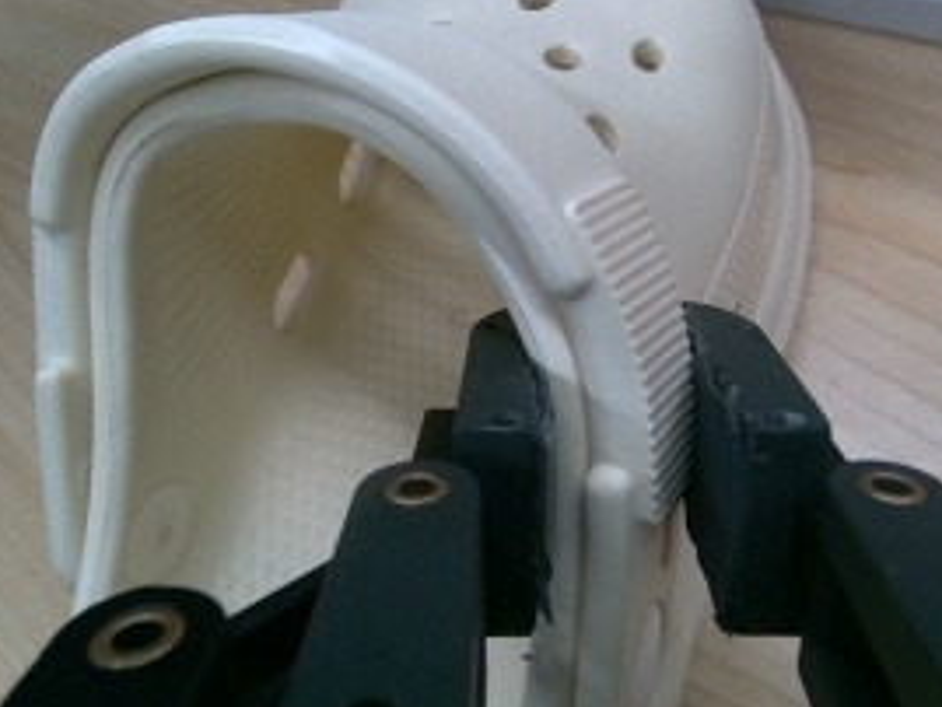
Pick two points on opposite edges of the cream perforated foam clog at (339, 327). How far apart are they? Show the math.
Physical span ≈ 13.4 cm
Endpoints: (40, 327), (789, 327)
Span in the image = 789 − 40 = 749 px
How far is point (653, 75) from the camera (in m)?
0.119
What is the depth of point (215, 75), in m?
0.090
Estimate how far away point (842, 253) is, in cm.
17.1
